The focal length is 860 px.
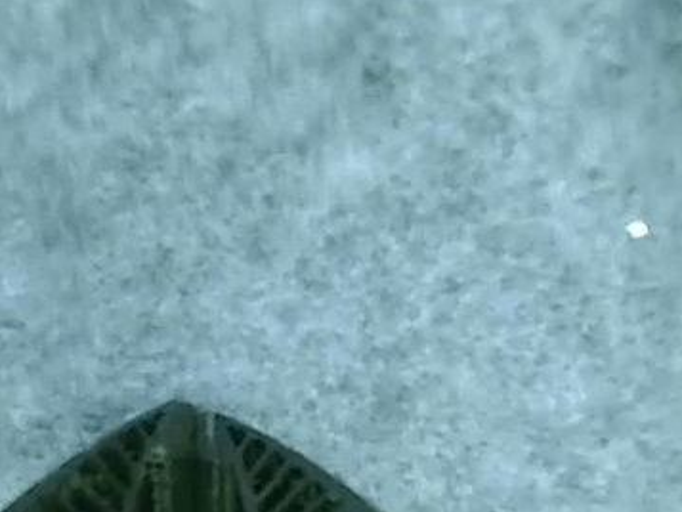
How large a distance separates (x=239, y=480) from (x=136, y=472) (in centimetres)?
1.5

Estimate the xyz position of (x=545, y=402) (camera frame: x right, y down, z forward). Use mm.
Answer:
(33, 24, 145)

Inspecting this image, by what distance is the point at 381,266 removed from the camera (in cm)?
14.3

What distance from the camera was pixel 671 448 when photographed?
147 millimetres

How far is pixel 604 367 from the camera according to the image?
0.14 meters

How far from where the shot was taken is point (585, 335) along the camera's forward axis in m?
0.14

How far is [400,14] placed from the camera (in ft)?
0.46

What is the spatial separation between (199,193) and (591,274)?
6.5 cm

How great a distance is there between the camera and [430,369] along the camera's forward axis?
0.475 ft

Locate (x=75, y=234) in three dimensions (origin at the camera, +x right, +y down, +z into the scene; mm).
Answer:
(-44, -4, 139)

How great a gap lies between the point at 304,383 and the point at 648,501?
2.39 inches

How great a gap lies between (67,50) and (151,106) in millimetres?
16

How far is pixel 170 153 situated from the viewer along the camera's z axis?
0.14 metres

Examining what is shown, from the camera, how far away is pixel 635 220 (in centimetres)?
14.3

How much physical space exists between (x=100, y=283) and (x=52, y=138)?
0.082 ft

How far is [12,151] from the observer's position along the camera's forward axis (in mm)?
138

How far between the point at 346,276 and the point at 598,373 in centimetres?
4.4

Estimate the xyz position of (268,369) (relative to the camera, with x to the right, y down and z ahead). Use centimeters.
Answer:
(-1.2, 1.9, 14.4)
